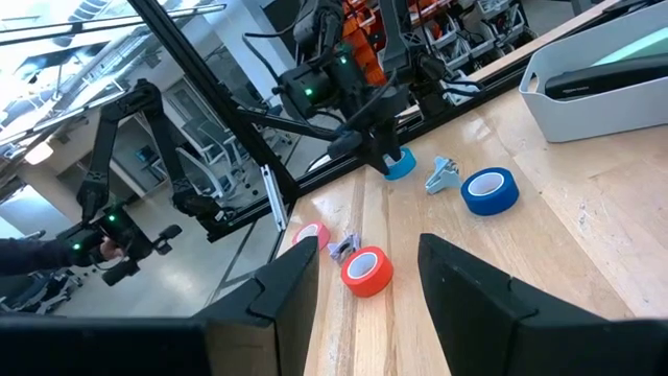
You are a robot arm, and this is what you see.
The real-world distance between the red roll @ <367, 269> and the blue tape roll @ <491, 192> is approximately 6.8 inches.
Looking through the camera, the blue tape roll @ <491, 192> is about 15.1 inches away.
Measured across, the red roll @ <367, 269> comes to 2.2 inches.
